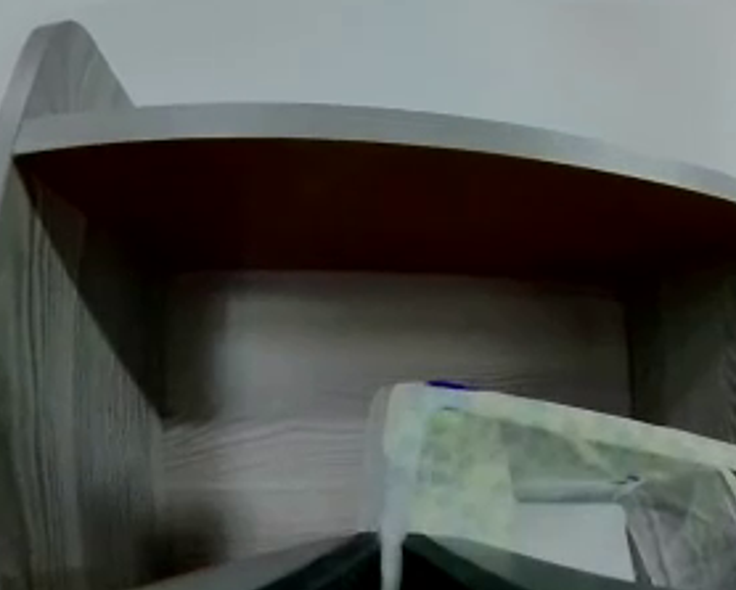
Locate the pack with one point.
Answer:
(557,474)

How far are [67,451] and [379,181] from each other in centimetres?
13.8

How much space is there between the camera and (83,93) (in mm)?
123

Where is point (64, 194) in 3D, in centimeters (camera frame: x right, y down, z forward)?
(-10.0, -3.5, 11.5)

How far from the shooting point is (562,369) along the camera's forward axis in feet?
0.772

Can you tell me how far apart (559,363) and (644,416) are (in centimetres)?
7.1

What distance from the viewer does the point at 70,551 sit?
0.329ft

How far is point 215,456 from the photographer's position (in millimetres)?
201

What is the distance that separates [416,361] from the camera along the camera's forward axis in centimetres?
22.6

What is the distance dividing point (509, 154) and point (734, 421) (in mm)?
190

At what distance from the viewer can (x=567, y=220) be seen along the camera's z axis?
0.150m

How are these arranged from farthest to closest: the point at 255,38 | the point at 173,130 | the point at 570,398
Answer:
1. the point at 255,38
2. the point at 570,398
3. the point at 173,130

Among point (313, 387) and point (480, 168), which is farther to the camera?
point (313, 387)

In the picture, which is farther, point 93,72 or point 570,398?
point 570,398

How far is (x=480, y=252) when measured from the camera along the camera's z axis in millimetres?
198

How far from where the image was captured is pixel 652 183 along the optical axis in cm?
11.1

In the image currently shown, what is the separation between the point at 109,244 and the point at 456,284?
183 millimetres

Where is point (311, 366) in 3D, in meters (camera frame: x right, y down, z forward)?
(-0.032, 0.040, 0.218)
